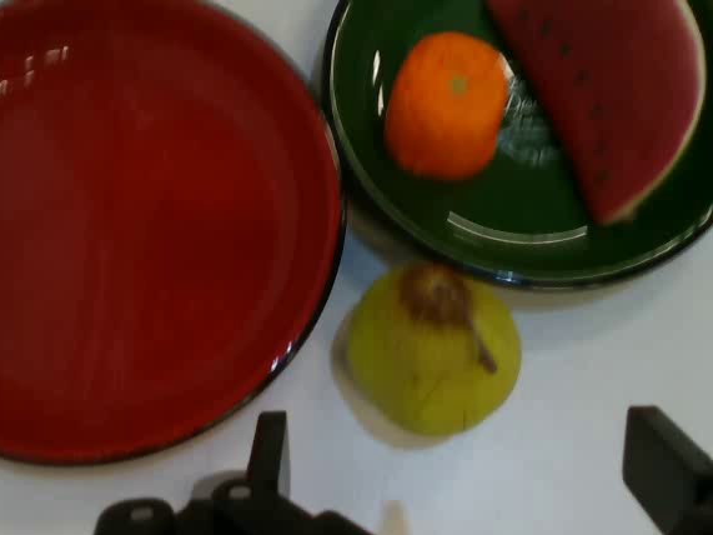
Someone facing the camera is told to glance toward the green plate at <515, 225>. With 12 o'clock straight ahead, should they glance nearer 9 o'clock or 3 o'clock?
9 o'clock.
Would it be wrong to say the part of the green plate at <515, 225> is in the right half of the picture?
No.
